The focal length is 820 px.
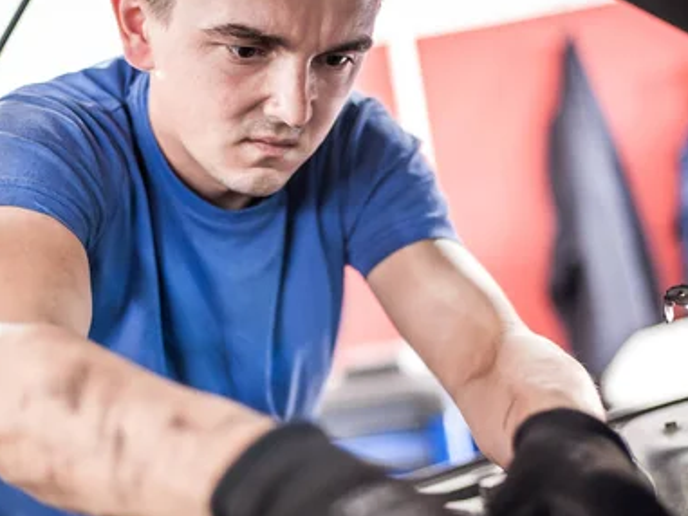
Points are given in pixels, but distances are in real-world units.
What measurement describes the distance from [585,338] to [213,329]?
1.11m

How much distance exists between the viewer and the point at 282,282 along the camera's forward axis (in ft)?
2.72

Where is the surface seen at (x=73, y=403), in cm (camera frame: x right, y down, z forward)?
(-14, 7, 41)

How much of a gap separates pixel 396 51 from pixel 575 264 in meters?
0.59

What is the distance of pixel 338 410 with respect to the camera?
1.31 m

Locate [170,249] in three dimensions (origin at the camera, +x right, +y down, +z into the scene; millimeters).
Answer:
(-164, -8, 764)

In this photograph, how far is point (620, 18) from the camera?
1893 millimetres

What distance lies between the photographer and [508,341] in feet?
2.33

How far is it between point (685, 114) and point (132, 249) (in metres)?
1.48

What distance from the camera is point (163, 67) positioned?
0.72 metres

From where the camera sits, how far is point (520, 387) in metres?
0.62

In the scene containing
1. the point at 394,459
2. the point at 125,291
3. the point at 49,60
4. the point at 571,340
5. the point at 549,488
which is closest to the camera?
the point at 549,488

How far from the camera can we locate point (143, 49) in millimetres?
739

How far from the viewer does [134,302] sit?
0.74 meters

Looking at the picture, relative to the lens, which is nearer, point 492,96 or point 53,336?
point 53,336

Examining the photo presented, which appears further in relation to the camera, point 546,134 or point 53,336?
point 546,134

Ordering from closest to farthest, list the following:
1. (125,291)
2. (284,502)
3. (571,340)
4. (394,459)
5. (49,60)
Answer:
1. (284,502)
2. (125,291)
3. (49,60)
4. (394,459)
5. (571,340)

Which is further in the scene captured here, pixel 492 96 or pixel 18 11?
pixel 492 96

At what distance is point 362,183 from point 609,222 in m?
1.05

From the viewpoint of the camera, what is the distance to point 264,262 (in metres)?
0.81

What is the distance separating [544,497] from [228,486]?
0.17 m

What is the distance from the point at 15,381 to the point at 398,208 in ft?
1.59

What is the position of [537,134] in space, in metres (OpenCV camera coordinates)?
(0.44, -0.28, 1.90)
